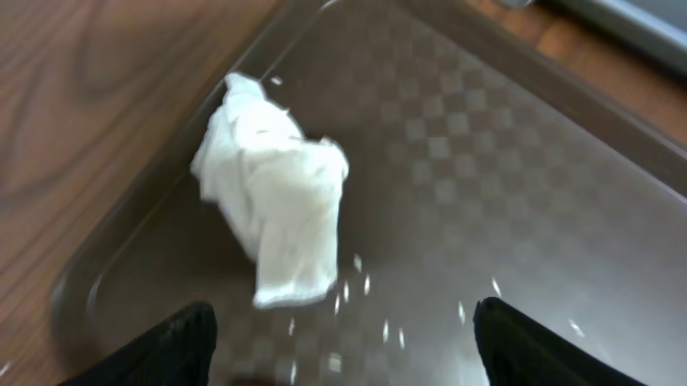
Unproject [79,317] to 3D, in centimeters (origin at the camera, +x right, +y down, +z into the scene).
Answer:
(-16.0, 7.5, 20.7)

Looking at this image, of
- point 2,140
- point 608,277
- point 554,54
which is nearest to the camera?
point 608,277

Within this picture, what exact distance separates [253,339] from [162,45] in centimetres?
19.7

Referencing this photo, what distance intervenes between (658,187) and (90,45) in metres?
0.36

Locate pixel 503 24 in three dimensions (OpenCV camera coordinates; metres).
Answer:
(0.095, -0.102, 0.208)

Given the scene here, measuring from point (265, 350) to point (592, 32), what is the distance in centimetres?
26.3

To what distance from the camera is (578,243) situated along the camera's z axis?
18.6 cm

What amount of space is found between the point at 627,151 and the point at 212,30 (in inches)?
10.26

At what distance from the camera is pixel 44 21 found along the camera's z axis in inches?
9.50

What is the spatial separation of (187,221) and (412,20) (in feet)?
0.60

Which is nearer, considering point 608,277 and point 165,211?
point 608,277

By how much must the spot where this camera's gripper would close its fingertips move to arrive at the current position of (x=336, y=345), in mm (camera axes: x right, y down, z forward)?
(-4, 50, 96)

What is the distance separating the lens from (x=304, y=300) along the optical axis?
0.20 metres

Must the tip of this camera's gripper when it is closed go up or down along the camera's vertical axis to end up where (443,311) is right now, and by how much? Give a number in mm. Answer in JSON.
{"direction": "down", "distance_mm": 30}

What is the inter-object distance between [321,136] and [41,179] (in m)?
0.19

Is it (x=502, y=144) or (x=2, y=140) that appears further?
(x=2, y=140)

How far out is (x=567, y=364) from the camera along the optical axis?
61mm

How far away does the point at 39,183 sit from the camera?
0.741 feet

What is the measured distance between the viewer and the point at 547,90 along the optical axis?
0.652 ft

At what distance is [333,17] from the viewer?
8.55 inches

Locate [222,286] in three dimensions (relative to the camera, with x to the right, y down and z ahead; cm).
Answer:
(-7.1, 5.4, 20.2)

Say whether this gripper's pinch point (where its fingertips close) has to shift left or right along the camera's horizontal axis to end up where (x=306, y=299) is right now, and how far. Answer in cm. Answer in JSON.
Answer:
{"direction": "left", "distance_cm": 2.1}

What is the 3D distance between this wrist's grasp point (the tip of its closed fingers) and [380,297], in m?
0.10

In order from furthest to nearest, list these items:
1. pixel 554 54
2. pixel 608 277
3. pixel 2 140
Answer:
pixel 2 140
pixel 554 54
pixel 608 277

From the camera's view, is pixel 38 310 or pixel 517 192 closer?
pixel 517 192

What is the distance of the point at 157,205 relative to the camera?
0.696 ft

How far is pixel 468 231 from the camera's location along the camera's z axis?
19.3cm
